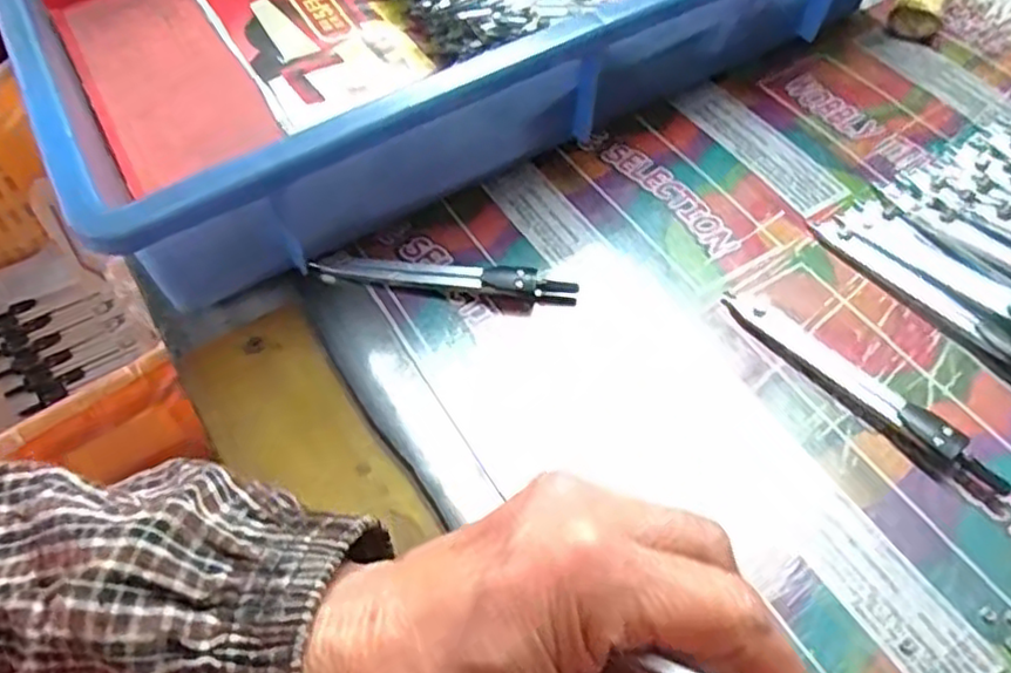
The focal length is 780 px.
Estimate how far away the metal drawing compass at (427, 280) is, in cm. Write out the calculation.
Opposite edges: (306, 268), (580, 289)
True size ≈ 12.0 cm
Apparent size = √((580 - 306)² + (289 - 268)²) = 275 px
Depth = focal length · true size / apparent size = 780 · 12.0 / 275 = 34.0 cm
